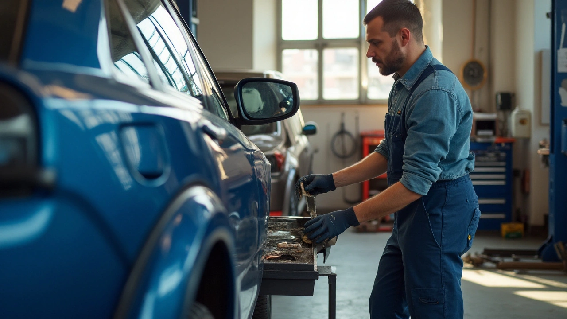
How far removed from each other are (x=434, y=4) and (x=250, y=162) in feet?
26.5

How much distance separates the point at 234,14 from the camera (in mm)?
8711

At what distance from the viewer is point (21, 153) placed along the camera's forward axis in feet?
1.68

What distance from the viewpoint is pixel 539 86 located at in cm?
691

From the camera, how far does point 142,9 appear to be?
3.92ft

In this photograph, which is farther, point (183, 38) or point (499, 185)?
point (499, 185)

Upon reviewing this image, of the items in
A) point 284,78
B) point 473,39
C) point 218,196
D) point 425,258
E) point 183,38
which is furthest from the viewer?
point 473,39

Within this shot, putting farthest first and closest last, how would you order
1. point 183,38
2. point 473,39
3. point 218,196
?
point 473,39 → point 183,38 → point 218,196

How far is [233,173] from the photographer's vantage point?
122 cm

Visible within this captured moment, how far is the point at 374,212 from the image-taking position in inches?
76.8

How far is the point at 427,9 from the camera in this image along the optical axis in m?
9.10

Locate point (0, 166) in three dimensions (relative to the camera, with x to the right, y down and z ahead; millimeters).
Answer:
(-274, 7, 502)

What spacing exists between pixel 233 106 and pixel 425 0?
5.88 metres

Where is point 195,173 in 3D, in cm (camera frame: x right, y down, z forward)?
(-15, 2, 89)

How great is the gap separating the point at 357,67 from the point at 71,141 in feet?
29.5

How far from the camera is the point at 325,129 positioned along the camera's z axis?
29.7 ft

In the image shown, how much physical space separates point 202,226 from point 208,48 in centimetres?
830

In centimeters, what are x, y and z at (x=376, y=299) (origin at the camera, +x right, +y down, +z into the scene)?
(40, 60, 222)

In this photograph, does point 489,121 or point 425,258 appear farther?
point 489,121

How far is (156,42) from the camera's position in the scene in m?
1.21

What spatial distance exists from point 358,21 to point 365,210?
780cm

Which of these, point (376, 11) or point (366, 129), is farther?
point (366, 129)

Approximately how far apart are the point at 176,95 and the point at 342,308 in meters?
3.02
